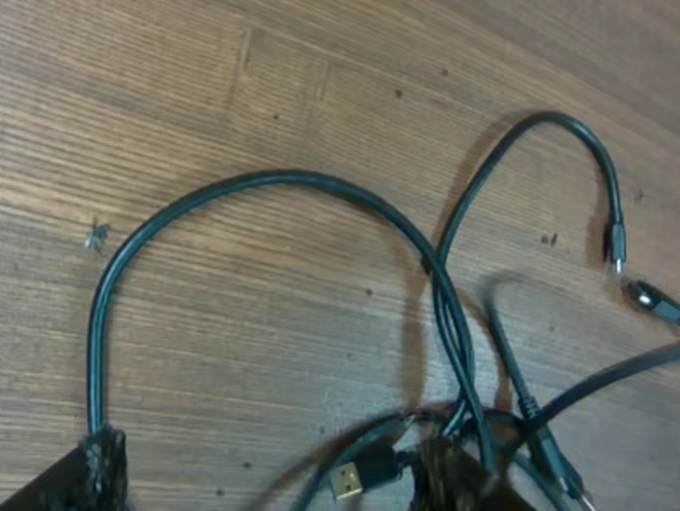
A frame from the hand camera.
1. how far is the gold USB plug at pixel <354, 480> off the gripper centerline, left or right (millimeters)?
right: 32 mm
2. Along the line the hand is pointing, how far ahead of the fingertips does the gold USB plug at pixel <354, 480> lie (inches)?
4.1 in
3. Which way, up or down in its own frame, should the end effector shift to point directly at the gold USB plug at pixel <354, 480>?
down
